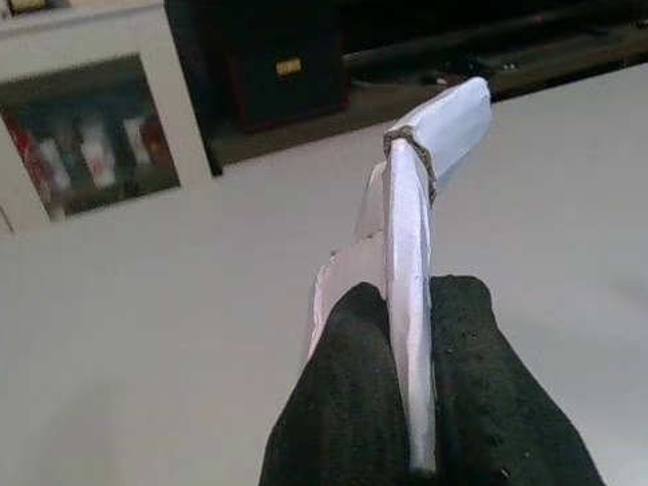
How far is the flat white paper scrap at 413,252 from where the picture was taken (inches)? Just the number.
3
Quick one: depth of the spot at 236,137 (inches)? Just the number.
42
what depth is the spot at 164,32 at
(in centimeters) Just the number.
93
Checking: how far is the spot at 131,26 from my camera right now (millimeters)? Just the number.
915
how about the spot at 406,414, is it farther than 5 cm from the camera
Yep
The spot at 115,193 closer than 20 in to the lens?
Nope
